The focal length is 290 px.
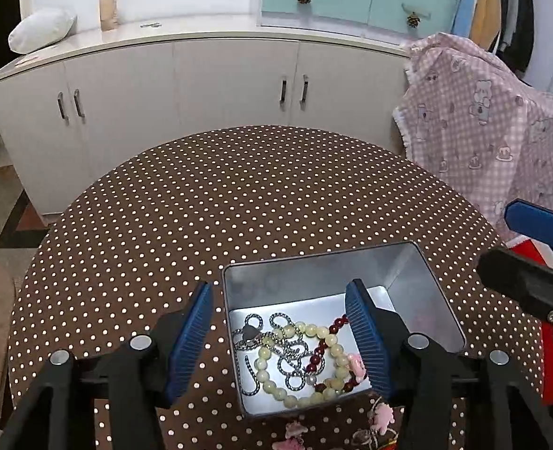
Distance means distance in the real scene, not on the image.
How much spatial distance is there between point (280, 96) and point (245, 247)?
73.9cm

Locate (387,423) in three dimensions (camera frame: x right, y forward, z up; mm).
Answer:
(78, 161, -142)

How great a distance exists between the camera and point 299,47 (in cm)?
75.7

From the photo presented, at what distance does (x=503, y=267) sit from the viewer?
0.084 metres

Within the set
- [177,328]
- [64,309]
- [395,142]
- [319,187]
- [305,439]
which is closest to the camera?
[177,328]

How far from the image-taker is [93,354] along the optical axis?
17.9 cm

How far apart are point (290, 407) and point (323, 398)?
0.076 feet

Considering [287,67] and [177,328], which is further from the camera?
[287,67]

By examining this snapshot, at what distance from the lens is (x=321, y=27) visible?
0.800 meters

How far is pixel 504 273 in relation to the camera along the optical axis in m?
0.084

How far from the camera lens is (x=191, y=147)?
37.0 centimetres

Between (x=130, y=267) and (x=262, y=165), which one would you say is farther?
(x=262, y=165)

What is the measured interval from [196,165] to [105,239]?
0.146 meters

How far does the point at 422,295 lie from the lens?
0.191m

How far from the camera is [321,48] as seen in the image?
2.511 ft

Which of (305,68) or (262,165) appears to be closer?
(262,165)

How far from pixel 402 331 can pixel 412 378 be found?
0.064ft

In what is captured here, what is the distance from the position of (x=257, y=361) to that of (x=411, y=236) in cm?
21.1

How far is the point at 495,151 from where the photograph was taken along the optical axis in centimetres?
60.4

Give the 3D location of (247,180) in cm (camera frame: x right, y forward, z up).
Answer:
(-3.4, 33.5, 5.1)

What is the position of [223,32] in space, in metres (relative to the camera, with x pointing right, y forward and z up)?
(-0.153, 0.695, 0.548)

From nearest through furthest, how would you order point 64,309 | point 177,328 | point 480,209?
point 177,328 → point 64,309 → point 480,209

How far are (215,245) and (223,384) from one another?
4.99 inches
